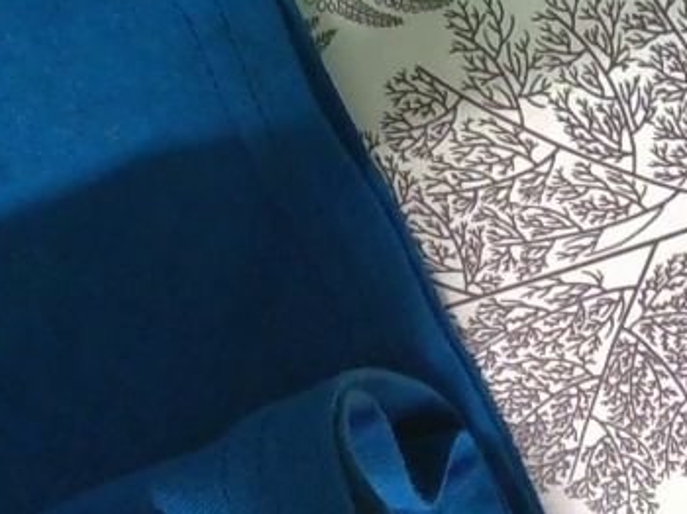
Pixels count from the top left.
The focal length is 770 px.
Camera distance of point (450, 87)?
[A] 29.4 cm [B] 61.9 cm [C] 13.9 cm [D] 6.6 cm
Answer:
C
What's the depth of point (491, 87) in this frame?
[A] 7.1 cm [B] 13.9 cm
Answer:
B
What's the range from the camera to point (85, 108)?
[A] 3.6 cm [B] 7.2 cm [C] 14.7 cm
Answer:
C
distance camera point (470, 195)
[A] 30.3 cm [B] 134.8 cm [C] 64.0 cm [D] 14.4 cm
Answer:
D
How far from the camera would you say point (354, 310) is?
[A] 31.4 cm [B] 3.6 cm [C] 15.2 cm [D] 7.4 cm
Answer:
C
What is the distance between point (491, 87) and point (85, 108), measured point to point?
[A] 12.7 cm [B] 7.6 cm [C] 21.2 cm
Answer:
B
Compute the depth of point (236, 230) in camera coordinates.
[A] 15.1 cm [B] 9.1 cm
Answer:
A
